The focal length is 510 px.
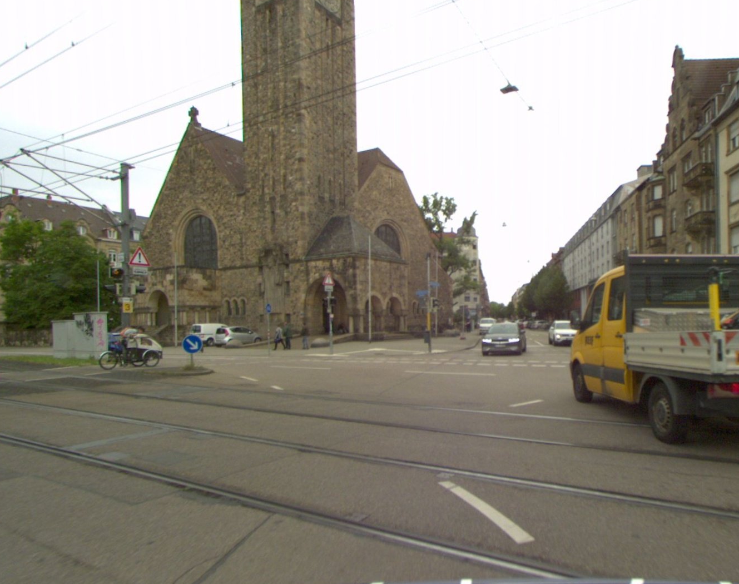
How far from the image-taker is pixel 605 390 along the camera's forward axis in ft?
22.2

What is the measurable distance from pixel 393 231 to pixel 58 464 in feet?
169

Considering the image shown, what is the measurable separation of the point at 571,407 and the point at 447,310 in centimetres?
5797

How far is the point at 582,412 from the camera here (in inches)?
323

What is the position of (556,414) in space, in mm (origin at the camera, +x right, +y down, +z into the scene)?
(3220, 2087, 8078)

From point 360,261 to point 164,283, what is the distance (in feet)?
62.5

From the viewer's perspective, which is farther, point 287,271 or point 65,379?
point 287,271

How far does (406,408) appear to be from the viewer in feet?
31.1

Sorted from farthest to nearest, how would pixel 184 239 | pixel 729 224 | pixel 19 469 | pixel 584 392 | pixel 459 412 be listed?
1. pixel 184 239
2. pixel 729 224
3. pixel 459 412
4. pixel 584 392
5. pixel 19 469

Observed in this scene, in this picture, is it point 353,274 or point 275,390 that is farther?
point 353,274

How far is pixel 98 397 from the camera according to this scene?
13.1m

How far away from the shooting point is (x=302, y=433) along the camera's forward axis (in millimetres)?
7646

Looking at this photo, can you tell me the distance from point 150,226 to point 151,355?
132ft

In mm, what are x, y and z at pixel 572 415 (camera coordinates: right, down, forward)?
(3463, 2080, 7973)

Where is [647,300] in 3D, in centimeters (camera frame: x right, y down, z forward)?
(372, 10, 617)

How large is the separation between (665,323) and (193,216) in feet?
171

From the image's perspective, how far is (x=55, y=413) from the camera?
1084 centimetres

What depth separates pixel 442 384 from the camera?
1304 centimetres

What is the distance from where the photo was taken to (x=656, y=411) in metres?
5.32

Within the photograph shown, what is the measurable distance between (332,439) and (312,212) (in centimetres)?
3821

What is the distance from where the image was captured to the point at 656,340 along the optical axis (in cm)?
545

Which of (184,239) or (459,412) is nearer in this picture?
(459,412)

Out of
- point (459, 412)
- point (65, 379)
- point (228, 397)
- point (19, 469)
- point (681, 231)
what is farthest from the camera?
point (681, 231)
